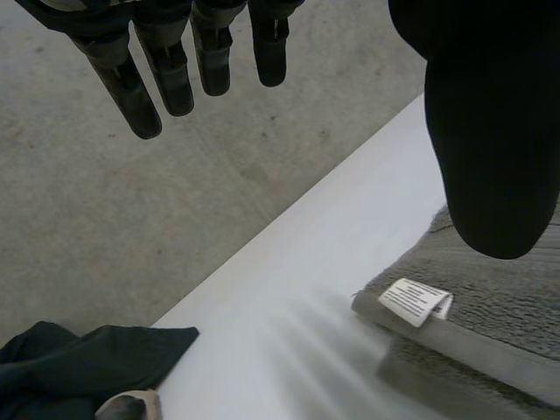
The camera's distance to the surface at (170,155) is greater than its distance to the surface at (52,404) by 31.8cm.
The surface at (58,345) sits 53.8cm from the camera.
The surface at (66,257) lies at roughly 60.2cm from the camera.
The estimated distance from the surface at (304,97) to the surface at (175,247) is 40.7cm.
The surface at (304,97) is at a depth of 73.0cm.
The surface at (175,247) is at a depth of 66.3cm.
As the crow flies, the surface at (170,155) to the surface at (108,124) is 11.7cm.
